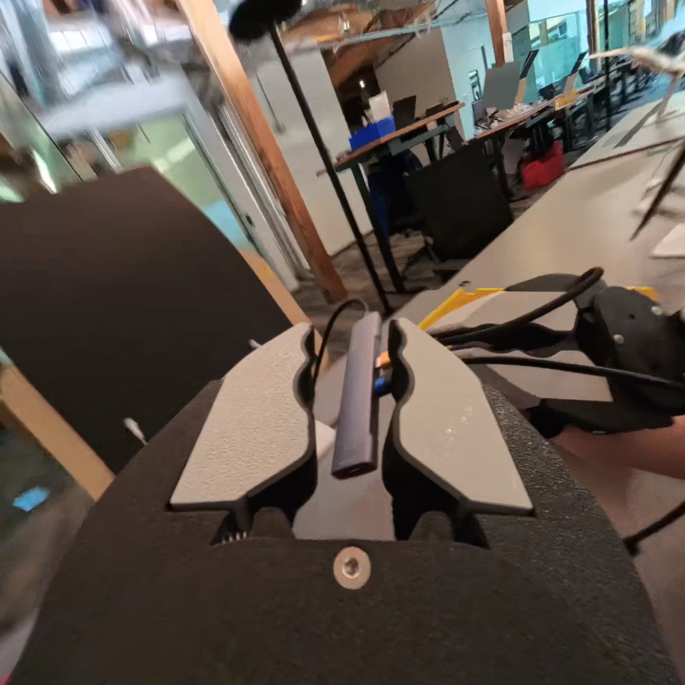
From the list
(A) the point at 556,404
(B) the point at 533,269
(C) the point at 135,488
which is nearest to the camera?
(C) the point at 135,488

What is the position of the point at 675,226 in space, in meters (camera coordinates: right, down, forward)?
(0.792, -0.275, 0.722)

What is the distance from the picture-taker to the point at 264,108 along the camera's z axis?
4.677m

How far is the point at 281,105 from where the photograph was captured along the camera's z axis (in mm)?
4818

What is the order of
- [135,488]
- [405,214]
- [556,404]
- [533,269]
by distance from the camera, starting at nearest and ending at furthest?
[135,488]
[556,404]
[533,269]
[405,214]

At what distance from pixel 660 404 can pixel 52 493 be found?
3418 millimetres

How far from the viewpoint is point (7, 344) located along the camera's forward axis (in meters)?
0.365

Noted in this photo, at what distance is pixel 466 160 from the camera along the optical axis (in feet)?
4.753

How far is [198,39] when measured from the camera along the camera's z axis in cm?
251.2

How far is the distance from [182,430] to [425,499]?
0.059 meters

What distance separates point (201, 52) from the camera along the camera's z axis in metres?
2.603

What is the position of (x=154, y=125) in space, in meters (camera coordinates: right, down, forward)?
(-2.095, -2.427, 3.680)

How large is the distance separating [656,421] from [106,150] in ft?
14.303

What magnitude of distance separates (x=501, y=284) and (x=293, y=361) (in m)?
0.872

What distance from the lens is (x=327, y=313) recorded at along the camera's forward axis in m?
3.308

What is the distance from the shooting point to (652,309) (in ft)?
0.578

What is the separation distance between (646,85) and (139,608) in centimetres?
780.1

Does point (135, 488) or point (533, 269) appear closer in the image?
point (135, 488)

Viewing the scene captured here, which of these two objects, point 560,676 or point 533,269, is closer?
point 560,676

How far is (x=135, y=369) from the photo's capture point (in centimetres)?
40.3

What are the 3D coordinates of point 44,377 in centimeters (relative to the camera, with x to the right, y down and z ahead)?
(-33.0, 3.9, 36.7)

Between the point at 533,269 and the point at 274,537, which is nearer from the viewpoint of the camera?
the point at 274,537

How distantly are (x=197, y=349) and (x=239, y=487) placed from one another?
0.412 m
